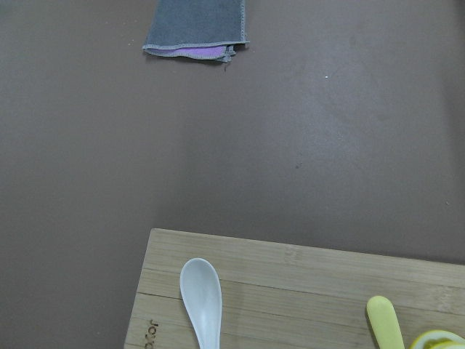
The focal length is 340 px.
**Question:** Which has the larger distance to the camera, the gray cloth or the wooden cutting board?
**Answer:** the gray cloth

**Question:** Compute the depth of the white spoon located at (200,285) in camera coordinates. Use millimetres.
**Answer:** 304 millimeters

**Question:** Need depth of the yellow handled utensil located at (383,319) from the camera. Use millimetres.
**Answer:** 282 millimeters

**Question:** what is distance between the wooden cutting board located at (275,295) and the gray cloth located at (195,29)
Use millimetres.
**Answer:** 345 millimeters

